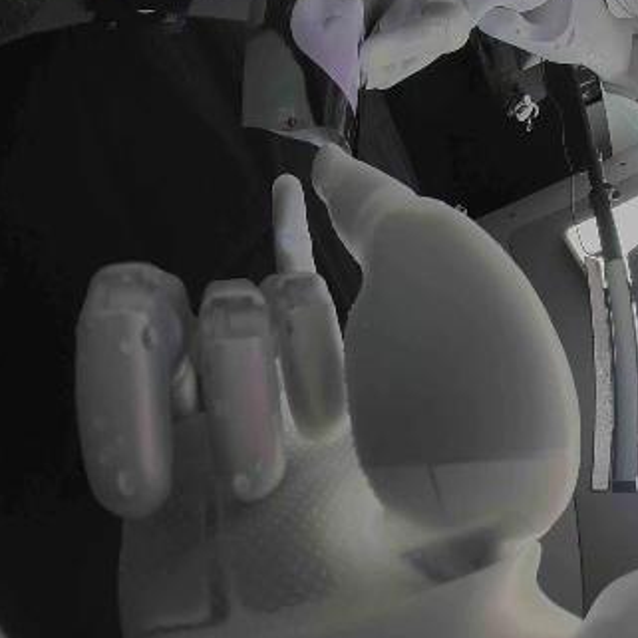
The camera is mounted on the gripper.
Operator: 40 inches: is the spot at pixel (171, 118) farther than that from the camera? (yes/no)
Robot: No.
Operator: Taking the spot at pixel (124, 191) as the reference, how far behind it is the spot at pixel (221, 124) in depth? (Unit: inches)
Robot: 8.9 inches.
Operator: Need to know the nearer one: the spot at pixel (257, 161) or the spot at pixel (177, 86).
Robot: The spot at pixel (177, 86).
